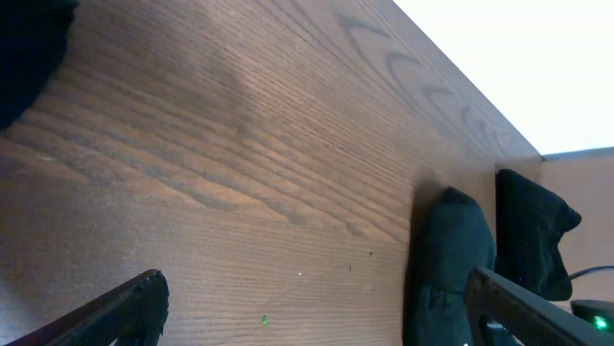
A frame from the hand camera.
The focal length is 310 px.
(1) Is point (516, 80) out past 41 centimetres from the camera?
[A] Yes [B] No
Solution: [A]
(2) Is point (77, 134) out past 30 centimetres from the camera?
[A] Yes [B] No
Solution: [B]
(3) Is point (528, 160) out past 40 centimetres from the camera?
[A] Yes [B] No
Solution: [A]
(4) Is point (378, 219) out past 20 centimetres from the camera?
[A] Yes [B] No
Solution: [A]
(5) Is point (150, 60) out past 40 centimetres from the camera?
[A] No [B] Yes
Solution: [A]
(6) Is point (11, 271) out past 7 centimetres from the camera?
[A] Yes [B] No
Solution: [A]
